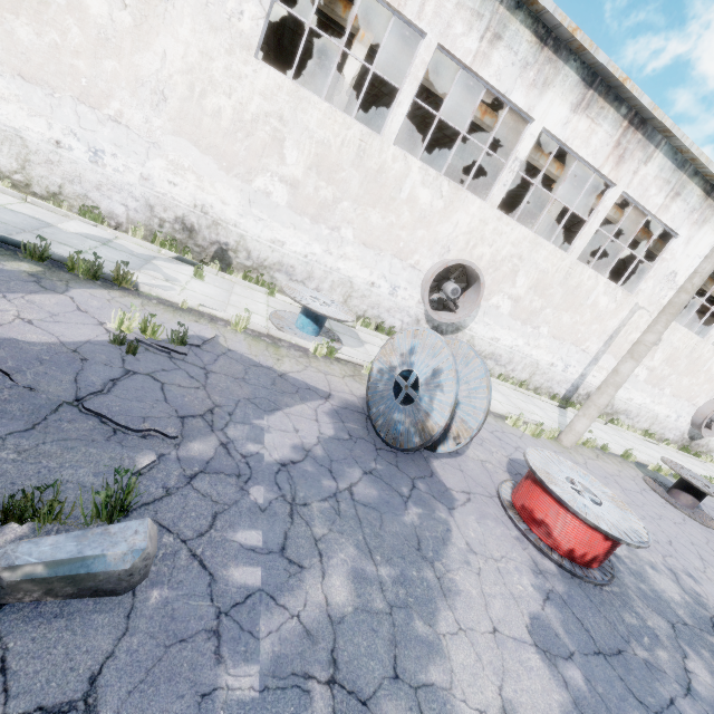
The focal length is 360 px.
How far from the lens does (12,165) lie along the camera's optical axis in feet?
28.8

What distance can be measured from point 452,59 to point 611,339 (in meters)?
12.6

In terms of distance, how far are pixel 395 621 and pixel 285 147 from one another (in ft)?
35.3

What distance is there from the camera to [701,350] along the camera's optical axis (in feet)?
56.0

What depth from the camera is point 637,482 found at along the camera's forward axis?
11.0 metres

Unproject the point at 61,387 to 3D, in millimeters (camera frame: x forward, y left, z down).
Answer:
(4062, 3358, 349)

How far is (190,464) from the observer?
392 cm

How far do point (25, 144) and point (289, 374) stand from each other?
8883mm

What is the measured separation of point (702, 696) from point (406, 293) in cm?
1064

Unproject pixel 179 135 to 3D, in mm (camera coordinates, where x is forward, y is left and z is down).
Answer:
(9227, 4599, -5723)

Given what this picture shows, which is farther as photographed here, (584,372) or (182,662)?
(584,372)

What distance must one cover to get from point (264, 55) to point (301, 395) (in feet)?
87.1

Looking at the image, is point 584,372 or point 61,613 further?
point 584,372

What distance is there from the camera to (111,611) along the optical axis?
2.49 meters

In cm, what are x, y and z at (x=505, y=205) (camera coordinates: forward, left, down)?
(3075, -1283, -1302)

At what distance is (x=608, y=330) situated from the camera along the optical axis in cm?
1527

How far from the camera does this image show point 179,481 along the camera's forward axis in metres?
3.67

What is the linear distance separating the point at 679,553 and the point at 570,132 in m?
11.9

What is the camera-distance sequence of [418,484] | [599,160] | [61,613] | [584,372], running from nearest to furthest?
[61,613], [418,484], [599,160], [584,372]

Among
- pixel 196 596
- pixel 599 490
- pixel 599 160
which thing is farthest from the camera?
pixel 599 160

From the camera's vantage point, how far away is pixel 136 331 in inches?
227

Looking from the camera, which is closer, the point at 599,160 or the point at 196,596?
the point at 196,596

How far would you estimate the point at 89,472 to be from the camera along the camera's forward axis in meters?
3.27
